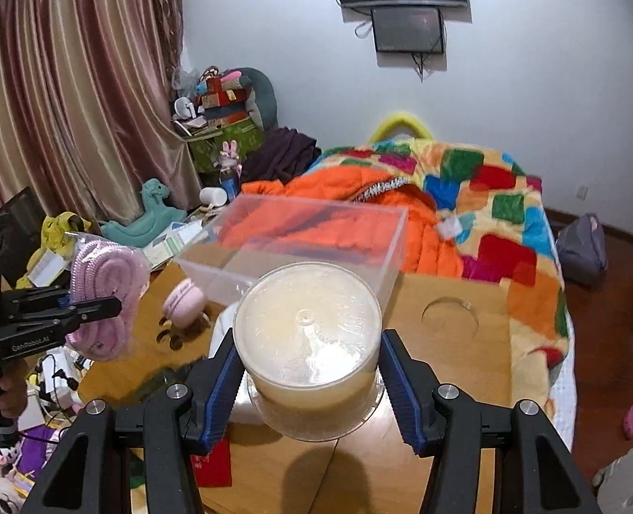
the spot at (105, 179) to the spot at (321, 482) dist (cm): 198.1
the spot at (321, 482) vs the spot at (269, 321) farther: spot at (321, 482)
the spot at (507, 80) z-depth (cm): 113.4
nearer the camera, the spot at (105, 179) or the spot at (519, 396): spot at (519, 396)
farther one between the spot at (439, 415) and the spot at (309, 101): spot at (309, 101)
